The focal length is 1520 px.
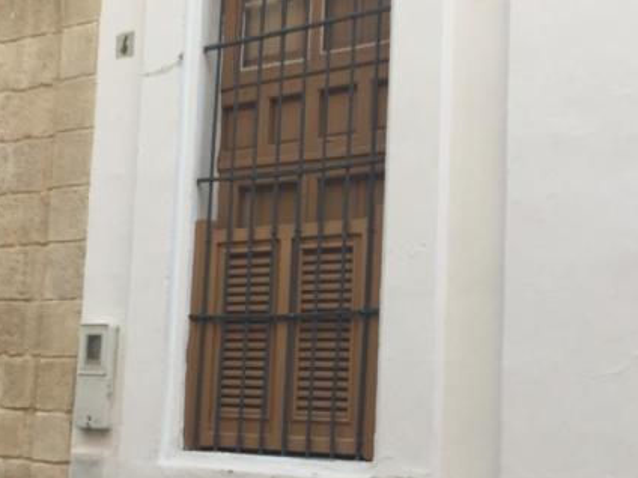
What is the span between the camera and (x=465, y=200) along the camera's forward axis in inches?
195

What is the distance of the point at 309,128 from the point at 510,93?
97cm

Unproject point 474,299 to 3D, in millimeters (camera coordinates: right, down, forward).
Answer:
(500, 196, 4889)

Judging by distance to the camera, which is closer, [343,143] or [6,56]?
[343,143]

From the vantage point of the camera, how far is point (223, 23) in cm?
592

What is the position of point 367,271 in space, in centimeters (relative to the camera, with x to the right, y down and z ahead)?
(17, 11, 523)

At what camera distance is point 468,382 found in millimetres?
4868

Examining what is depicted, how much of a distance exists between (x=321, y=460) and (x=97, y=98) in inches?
73.7

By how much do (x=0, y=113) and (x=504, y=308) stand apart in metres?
2.82

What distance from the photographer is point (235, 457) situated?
5.51m

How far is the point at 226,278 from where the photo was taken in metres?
5.69

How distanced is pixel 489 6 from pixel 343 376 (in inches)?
53.6

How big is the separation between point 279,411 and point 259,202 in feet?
2.58

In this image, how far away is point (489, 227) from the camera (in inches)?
192

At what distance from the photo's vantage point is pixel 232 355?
222 inches

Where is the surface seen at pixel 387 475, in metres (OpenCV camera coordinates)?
(0.22, 0.78, 4.99)

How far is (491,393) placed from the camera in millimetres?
4803

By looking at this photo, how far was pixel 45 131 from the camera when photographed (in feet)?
21.1

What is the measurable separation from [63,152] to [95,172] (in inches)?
9.6
